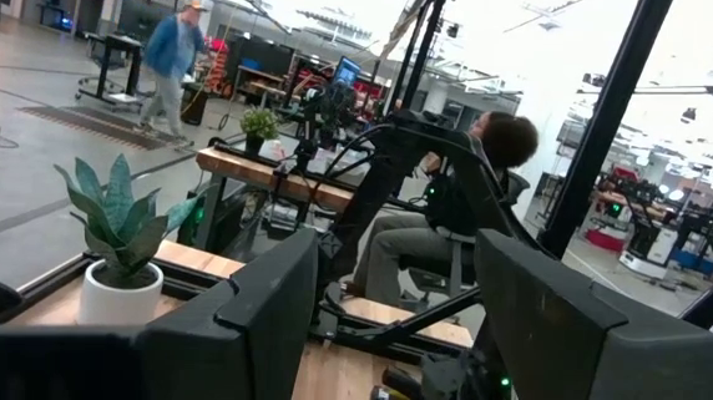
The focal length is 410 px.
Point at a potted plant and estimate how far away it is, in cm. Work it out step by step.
Location: (257, 123)
Opposite edges: (259, 110), (259, 150)
Span in the image = 150 - 110 = 40 px
Physical span ≈ 19.4 cm
Depth = focal length · physical span / span in the image = 410 · 19.4 / 40 = 198.8 cm
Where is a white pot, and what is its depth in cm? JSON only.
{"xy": [110, 307], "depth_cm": 54.7}
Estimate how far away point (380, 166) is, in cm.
61.7
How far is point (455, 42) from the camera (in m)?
4.902
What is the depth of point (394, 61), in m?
4.825
